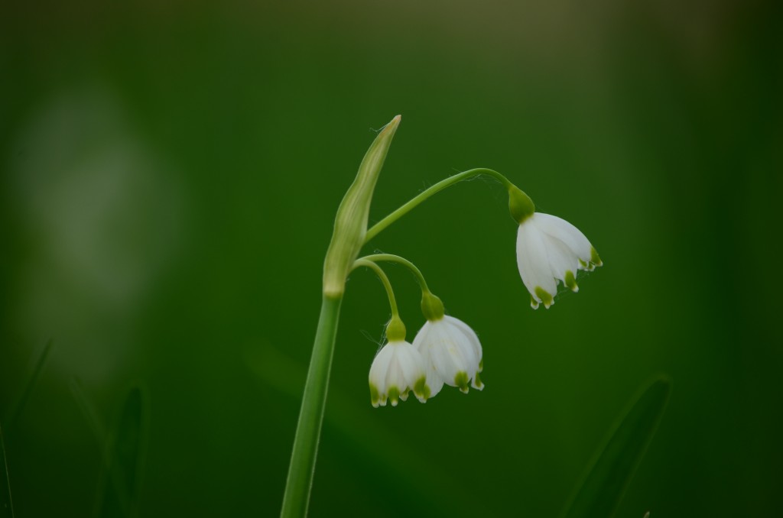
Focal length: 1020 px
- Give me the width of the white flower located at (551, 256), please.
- 1.7 cm
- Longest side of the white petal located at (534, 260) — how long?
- 1.7 cm
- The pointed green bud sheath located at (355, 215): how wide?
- 0.6 cm
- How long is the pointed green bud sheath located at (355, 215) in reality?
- 3.8 cm
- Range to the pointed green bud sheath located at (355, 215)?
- 20.1 cm
